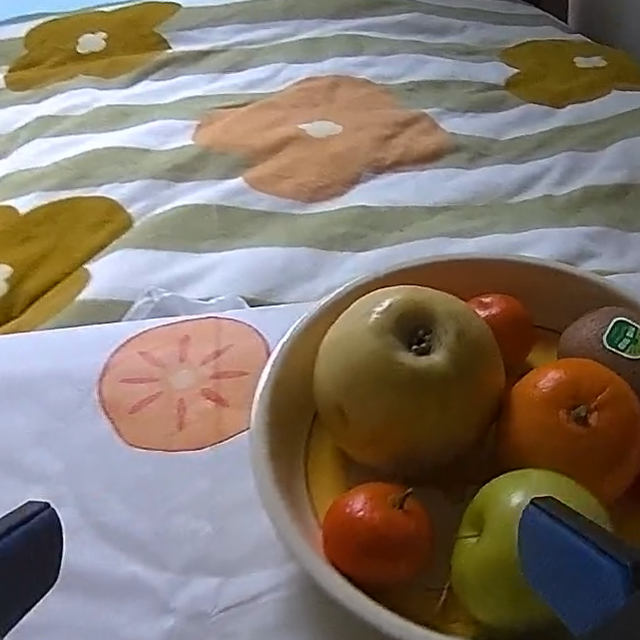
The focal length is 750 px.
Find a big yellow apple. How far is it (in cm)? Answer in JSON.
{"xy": [409, 380], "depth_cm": 26.2}
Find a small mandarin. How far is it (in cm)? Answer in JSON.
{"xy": [376, 532], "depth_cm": 24.3}
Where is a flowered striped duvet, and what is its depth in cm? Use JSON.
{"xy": [103, 144], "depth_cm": 87.4}
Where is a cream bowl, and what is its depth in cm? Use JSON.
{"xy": [278, 445], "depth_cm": 28.2}
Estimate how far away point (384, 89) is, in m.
0.943
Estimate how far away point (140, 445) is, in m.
0.321
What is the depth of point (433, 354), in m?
0.266
